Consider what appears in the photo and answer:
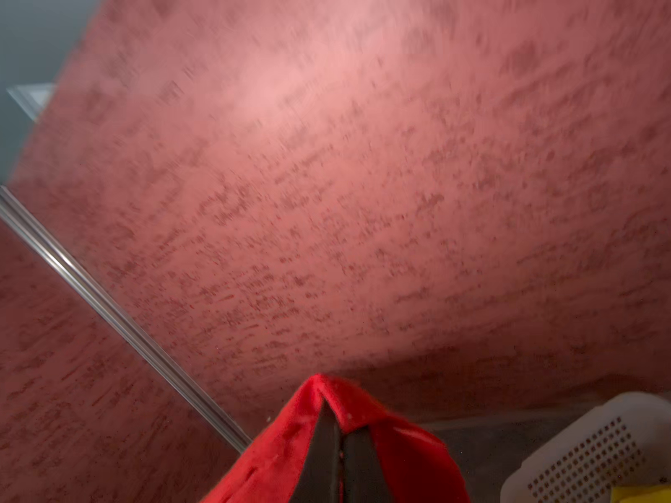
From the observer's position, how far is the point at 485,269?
0.456 m

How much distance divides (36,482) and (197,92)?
2.574ft

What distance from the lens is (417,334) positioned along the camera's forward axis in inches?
21.76

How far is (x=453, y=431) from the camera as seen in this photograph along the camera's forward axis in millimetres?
615

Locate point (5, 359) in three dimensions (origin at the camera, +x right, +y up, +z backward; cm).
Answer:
(-69.3, -21.1, -59.9)

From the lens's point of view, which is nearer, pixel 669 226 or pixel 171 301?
pixel 669 226

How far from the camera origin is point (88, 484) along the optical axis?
63.5 centimetres

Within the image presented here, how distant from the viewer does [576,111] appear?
0.334 meters

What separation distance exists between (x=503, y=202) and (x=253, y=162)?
0.385 m

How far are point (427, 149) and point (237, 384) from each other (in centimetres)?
75.9

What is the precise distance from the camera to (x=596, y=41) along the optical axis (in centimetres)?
30.2

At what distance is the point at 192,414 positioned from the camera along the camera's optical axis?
2.819ft

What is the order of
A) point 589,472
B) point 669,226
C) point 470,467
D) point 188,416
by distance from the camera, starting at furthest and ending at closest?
point 188,416
point 470,467
point 589,472
point 669,226

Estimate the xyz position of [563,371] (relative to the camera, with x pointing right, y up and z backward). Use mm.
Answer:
(414, -203, -514)

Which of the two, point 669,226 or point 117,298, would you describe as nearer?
point 669,226

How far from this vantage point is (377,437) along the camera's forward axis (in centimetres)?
7.6

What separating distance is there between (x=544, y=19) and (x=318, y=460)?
43.6 cm

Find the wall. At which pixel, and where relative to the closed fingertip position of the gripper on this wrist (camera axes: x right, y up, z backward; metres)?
(373, 219), offset (0.063, 0.098, -0.360)
